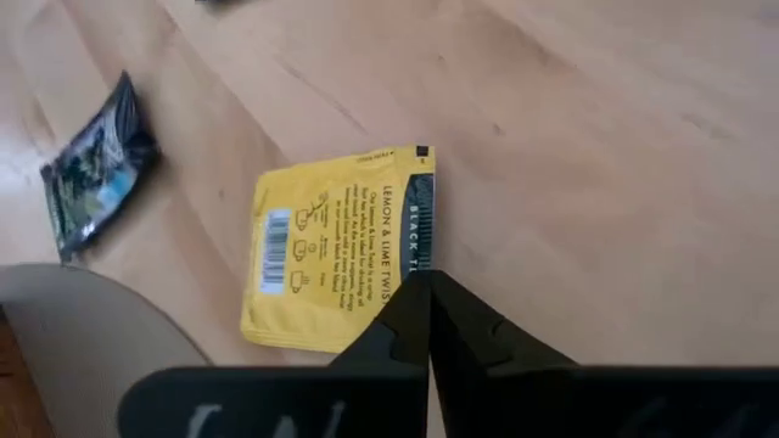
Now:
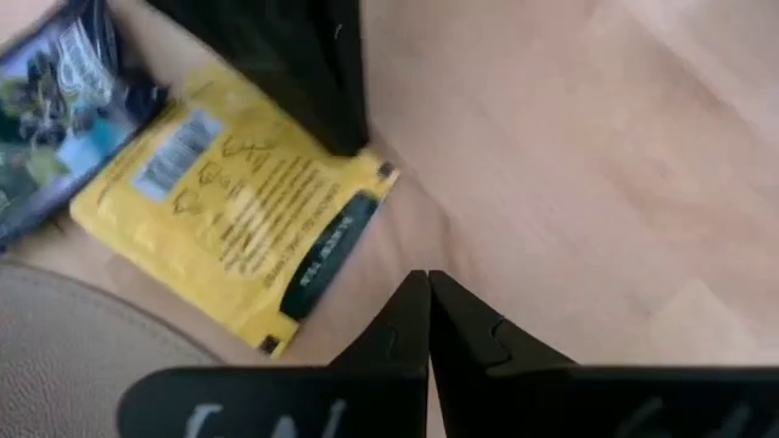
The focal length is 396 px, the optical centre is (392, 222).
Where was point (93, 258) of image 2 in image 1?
[116, 260]
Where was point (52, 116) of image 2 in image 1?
[99, 171]
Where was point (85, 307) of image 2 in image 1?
[112, 291]
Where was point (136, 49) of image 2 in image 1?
[141, 121]
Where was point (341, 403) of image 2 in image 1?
on the gripper
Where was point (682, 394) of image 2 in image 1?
on the gripper
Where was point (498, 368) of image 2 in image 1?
on the gripper
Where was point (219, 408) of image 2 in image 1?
on the gripper
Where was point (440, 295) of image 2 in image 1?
on the gripper
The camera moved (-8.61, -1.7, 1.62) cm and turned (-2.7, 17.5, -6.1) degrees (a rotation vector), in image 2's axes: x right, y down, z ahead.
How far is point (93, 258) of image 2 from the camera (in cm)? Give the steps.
Same point in image 1: (116, 260)
Lens distortion: small
Corrected for the turn = (116, 260) rotated by (2.7, -17.5, 6.1) degrees = (-123, 203)
Shift in x = -123 - 93 = -216 px
Pixels from centre = -123 - 392 = -515 px
Depth = (focal length · move right - pixels from centre · move ahead) / shift = (396 · (-8.61) - (-515) · 1.62) / (-216) = (-3409.56 - (-834.3)) / (-216) = -2575.26 / (-216) = 11.9 cm
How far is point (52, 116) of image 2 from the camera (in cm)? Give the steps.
Same point in image 1: (99, 171)
Lens distortion: small
Corrected for the turn = (99, 171) rotated by (2.7, -17.5, 6.1) degrees = (-146, 79)
Shift in x = -146 - 52 = -198 px
Pixels from centre = -146 - 392 = -538 px
Depth = (focal length · move right - pixels from centre · move ahead) / shift = (396 · (-8.61) - (-538) · 1.62) / (-198) = (-3409.56 - (-871.56)) / (-198) = -2538 / (-198) = 12.8 cm
